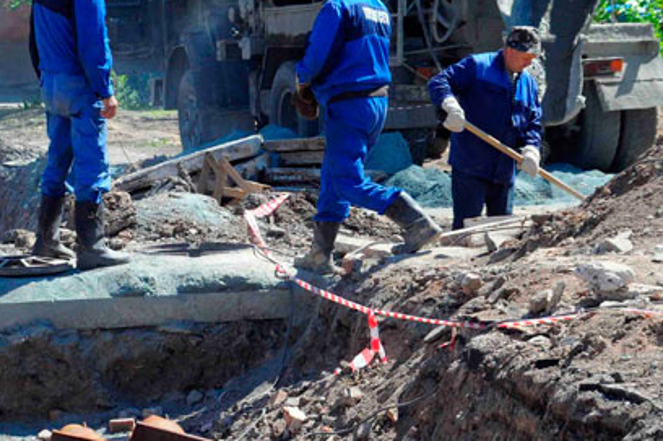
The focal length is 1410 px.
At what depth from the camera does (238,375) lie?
7.93 metres

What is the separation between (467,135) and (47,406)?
2836mm

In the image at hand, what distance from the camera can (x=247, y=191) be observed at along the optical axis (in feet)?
35.2

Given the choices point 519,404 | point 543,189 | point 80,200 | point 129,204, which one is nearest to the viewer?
point 519,404

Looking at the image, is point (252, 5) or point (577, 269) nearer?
point (577, 269)

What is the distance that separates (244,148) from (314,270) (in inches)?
135

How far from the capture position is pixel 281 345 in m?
7.91

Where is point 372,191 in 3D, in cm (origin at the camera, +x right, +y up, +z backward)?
(22, 16, -756)

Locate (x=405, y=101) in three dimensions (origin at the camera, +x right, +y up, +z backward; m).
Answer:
(0.61, 0.99, -11.67)

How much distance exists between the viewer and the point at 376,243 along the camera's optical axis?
8.36 meters

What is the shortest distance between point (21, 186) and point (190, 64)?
2973 millimetres

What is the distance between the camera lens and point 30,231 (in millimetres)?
9463

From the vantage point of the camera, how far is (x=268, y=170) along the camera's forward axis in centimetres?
1116

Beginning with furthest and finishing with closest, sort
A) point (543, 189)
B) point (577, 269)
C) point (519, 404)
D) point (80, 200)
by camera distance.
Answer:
point (543, 189)
point (80, 200)
point (577, 269)
point (519, 404)

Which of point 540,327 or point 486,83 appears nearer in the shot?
point 540,327

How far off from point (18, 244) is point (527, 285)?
12.7ft

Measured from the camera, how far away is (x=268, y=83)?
13.2 meters

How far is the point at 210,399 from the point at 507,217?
2096mm

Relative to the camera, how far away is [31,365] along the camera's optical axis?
25.0ft

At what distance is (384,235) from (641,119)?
341cm

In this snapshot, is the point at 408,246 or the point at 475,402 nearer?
the point at 475,402

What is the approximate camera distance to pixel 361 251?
796 cm

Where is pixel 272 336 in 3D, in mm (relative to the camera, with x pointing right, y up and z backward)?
(-336, -650, -7982)
